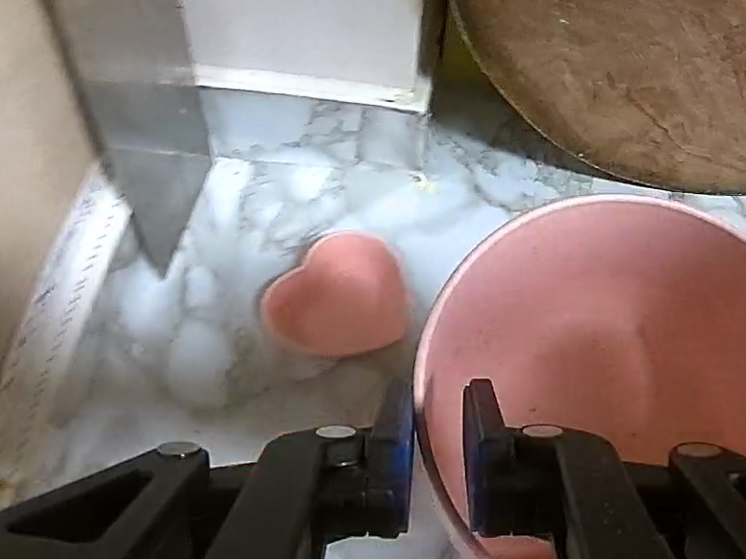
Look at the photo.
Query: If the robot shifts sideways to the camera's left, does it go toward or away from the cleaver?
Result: Toward
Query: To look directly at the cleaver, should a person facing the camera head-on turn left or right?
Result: Right
